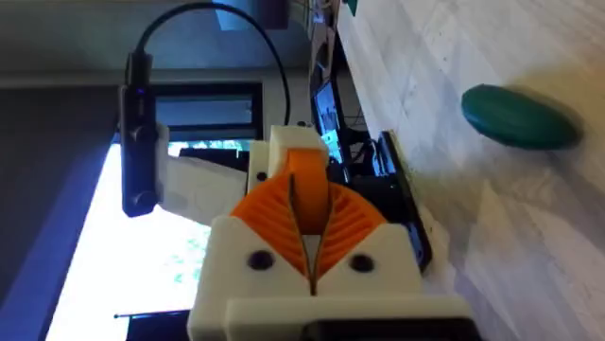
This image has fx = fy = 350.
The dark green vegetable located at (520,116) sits 20.2 centimeters from the camera.
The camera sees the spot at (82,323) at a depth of 231.0 centimeters.
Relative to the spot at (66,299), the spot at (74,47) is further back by 64.2 centimeters.
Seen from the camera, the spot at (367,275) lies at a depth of 12.7 centimeters.
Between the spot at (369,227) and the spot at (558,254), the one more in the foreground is the spot at (369,227).
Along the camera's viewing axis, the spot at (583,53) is 18.6 centimeters out.
